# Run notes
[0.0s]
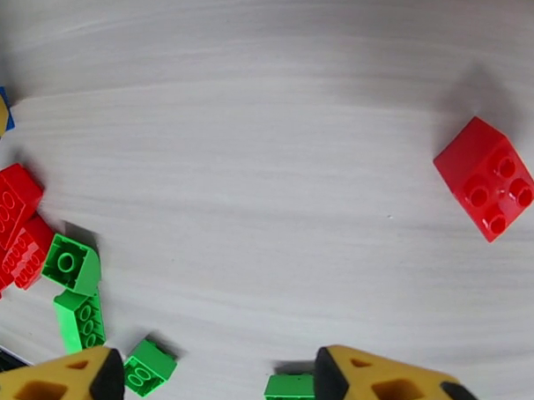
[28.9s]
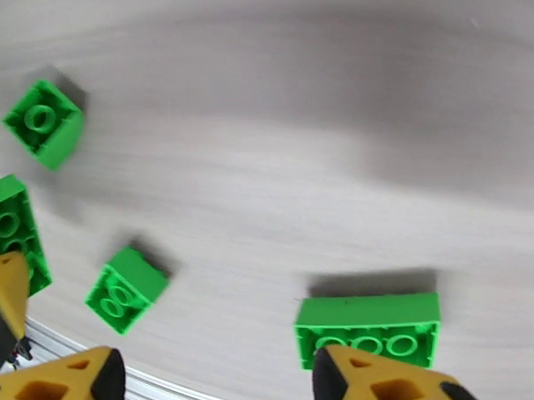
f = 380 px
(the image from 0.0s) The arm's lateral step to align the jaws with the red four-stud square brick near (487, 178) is 0.09 meters to the right.
